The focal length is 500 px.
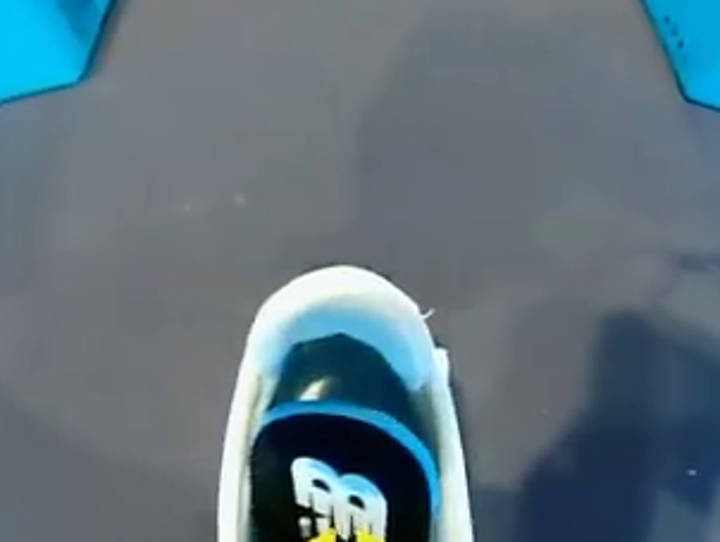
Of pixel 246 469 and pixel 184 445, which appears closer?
pixel 246 469

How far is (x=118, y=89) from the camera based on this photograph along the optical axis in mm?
274

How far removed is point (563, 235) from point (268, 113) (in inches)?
6.84

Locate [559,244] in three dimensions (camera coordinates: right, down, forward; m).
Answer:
(0.106, -0.016, 0.253)

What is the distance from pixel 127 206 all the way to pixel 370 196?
13.0 centimetres

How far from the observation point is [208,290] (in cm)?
23.9

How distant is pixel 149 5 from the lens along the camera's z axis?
0.974 ft

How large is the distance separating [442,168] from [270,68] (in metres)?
0.117

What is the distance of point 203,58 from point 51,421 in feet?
0.742

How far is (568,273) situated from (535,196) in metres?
0.045

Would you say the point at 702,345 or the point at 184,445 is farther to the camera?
the point at 702,345

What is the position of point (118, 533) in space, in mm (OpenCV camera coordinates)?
(-120, 125, 201)

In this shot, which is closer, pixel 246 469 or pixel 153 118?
pixel 246 469

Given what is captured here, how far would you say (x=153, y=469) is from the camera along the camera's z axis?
21.2cm

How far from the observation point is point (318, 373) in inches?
4.83

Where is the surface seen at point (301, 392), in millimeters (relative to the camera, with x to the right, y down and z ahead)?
(-15, 30, 122)

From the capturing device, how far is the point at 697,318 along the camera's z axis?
24.6 centimetres

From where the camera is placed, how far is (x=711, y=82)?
0.270 metres

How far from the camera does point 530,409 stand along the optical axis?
0.747ft

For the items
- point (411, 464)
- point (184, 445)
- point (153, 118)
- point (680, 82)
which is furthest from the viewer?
point (680, 82)

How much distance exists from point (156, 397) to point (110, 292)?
0.199ft

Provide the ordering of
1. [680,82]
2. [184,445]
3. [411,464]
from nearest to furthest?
[411,464] < [184,445] < [680,82]

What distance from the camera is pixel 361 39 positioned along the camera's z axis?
288mm
